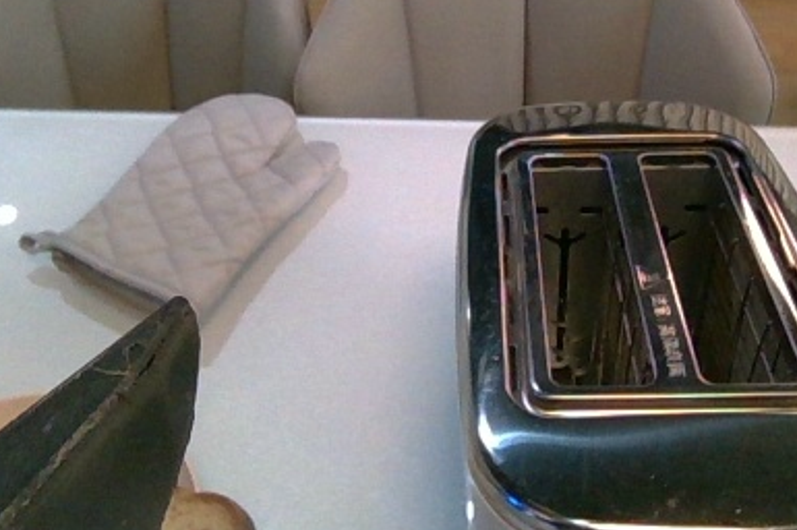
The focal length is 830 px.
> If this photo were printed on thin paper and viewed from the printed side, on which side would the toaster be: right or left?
Right
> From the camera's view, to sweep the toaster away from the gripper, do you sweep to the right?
Yes
